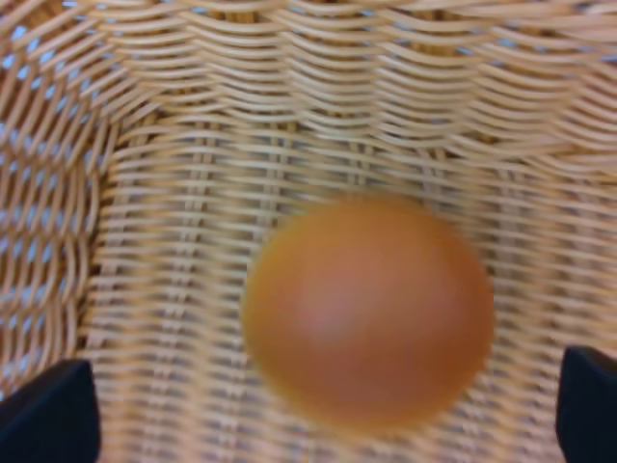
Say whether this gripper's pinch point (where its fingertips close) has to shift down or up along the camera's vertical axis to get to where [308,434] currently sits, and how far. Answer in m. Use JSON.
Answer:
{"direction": "down", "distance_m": 0.036}

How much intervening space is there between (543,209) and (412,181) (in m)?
0.043

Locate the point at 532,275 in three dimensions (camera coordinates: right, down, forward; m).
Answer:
(0.074, 0.013, 0.192)

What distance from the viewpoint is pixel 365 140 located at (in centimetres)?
18.7

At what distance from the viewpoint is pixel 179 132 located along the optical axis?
0.628ft

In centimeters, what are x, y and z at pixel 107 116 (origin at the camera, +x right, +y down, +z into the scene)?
(-6.4, -3.8, 18.7)

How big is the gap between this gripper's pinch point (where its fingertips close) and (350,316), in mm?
31

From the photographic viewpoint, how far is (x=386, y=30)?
14.3 cm

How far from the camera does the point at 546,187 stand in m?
0.189

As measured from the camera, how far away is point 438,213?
19.2 cm

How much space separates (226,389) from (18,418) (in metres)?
0.109

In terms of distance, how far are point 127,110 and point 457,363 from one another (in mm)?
126

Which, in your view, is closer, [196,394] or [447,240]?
[447,240]

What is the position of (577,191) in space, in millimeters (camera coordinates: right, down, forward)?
(86, -14, 187)

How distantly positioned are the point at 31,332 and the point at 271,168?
3.49 inches

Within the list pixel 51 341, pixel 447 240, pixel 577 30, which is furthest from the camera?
pixel 51 341

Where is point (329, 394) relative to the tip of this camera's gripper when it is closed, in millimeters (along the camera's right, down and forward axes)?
(1, 11, 34)

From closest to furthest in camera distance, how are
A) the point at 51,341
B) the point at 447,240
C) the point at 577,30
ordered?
the point at 577,30 < the point at 447,240 < the point at 51,341

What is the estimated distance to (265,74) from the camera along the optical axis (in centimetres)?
16.8

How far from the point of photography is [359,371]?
0.492ft

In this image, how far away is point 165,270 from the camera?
0.647ft

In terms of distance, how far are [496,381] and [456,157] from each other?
0.246 feet

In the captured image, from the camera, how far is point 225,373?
197 mm

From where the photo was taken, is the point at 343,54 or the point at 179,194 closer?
the point at 343,54

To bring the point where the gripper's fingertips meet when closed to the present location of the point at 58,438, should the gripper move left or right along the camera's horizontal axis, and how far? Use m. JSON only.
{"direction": "left", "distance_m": 0.048}

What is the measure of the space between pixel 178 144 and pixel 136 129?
0.014 metres
